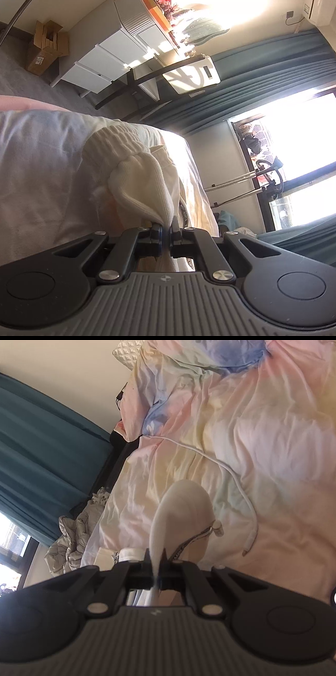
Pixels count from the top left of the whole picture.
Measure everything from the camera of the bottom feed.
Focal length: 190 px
From the spot at pixel (x=69, y=560) to the bed seen at (x=276, y=443) it is 51 in.
The bed seen at (x=276, y=443) appears at a camera distance of 9 in.
The camera is separated from the spot at pixel (x=14, y=507) by 49 in.
The camera is separated from the spot at pixel (x=305, y=491) by 7 in.
